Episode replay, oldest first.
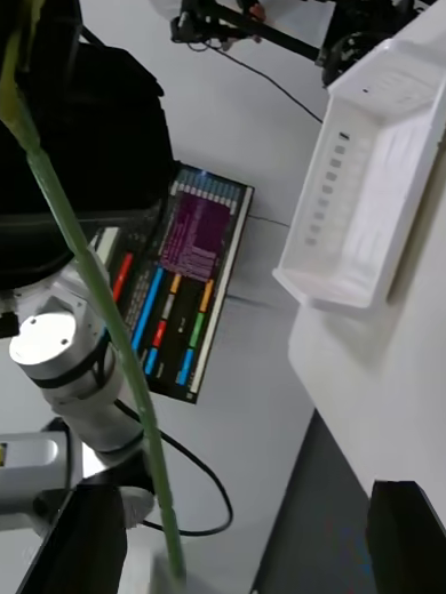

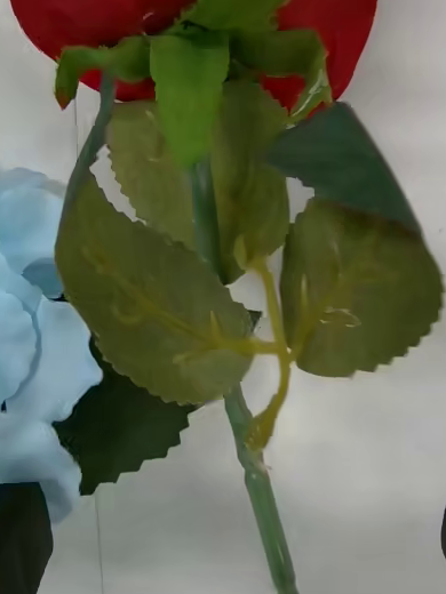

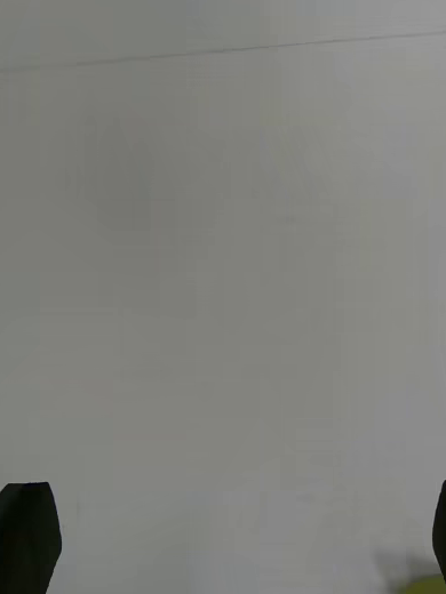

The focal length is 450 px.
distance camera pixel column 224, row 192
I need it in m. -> 0.27 meters.
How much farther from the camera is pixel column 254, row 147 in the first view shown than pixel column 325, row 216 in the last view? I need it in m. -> 2.01 meters.
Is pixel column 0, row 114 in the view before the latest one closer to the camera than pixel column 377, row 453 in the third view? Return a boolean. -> True
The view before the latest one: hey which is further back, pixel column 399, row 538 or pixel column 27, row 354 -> Pixel column 399, row 538.
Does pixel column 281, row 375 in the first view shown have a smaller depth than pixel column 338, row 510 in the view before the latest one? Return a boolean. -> False
